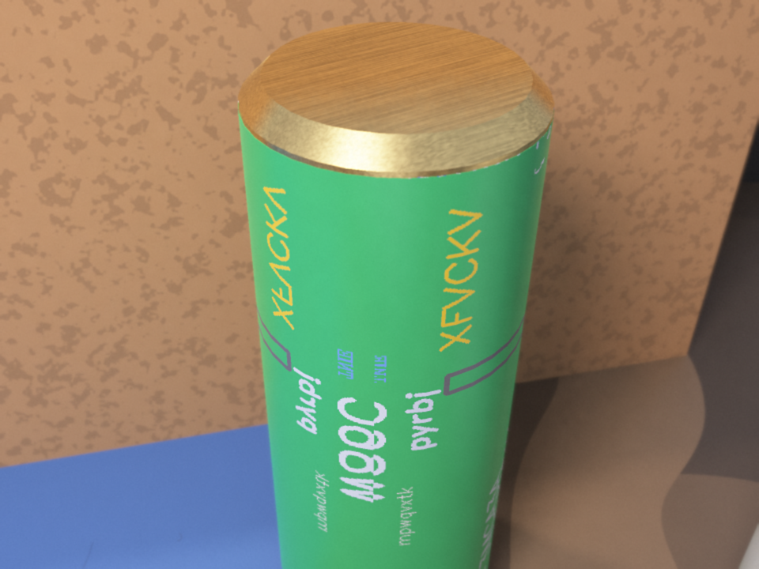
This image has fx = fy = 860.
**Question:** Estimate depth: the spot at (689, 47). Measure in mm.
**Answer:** 218 mm

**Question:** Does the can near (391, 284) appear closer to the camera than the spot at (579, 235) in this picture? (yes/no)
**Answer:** yes

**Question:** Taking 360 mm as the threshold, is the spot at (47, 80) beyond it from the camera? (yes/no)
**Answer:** no

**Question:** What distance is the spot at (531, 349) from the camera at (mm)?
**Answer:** 270 mm

